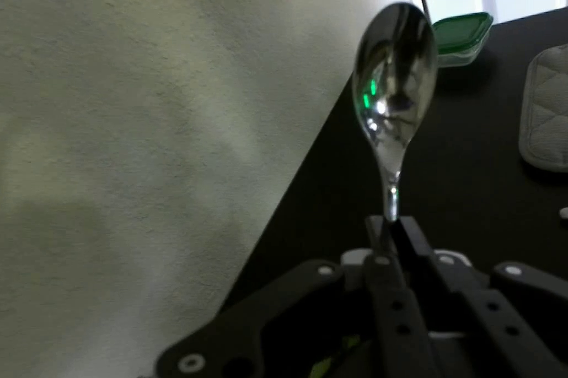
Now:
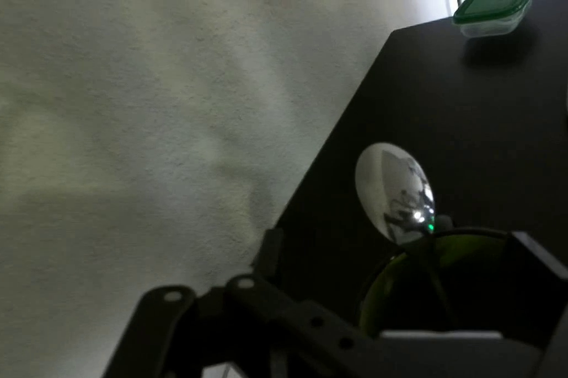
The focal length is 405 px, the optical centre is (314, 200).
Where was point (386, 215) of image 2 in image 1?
hidden
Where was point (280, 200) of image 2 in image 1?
[250, 239]
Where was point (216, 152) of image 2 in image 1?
[181, 201]
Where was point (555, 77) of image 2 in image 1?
[509, 112]
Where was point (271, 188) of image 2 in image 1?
[240, 229]
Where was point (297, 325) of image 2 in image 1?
on the gripper
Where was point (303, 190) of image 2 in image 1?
[272, 227]
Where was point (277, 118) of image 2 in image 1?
[243, 159]
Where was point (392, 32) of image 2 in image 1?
hidden
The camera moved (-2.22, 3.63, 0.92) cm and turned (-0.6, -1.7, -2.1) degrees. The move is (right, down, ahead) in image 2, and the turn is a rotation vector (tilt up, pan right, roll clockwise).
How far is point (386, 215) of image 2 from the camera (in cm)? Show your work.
Match in image 1: hidden, so can't triangulate
Depth ≈ 19.6 cm
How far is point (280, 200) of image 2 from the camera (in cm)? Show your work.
Match in image 1: (250, 239)
Lens distortion: small
Corrected for the turn = (250, 239) rotated by (0.6, 1.7, 2.1) degrees = (261, 232)
Disparity in y = 232 - 200 = 32 px
Pixels from centre = 232 - 200 = 32 px
Depth = (focal length * move down - pixels from centre * move ahead) / disparity = (405 * 3.63 - 32 * 0.92) / 32 = (1470.15 - 29.44) / 32 = 1440.71 / 32 = 45.0 cm
